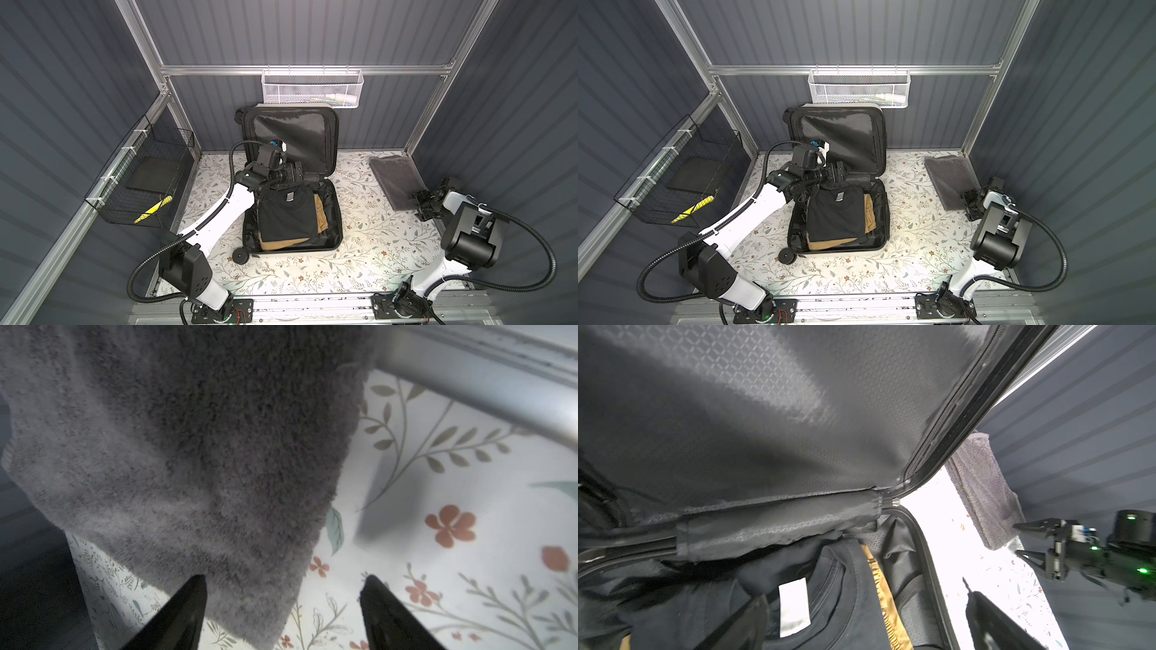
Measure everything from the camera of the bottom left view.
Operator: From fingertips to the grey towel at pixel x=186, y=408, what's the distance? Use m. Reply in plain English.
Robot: From the fingertips, the distance to the grey towel at pixel x=186, y=408 comes to 0.084 m.
